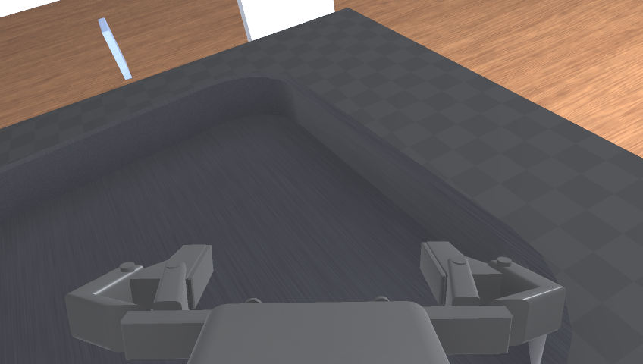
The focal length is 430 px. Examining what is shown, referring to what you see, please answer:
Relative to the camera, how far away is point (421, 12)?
2.461 m

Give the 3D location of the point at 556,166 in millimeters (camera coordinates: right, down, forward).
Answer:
(144, -10, 265)

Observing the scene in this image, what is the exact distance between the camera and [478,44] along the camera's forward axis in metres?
2.080

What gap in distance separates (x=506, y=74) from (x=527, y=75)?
0.083m

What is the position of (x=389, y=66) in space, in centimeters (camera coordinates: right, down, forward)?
(6.1, -10.5, 39.1)

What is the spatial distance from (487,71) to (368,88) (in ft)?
5.613

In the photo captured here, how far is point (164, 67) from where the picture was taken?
2.434 m

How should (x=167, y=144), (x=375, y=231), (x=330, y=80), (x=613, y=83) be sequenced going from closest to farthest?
(x=375, y=231) → (x=167, y=144) → (x=330, y=80) → (x=613, y=83)

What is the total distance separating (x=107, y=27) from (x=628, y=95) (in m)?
2.399

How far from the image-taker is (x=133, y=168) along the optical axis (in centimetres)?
32.6

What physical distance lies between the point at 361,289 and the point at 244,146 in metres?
0.156

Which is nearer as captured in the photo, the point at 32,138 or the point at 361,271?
the point at 361,271

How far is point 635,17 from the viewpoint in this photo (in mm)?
2043

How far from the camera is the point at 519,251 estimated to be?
0.180 m

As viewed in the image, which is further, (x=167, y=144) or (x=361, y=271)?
(x=167, y=144)

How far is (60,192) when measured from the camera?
12.30 inches

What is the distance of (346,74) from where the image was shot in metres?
0.391
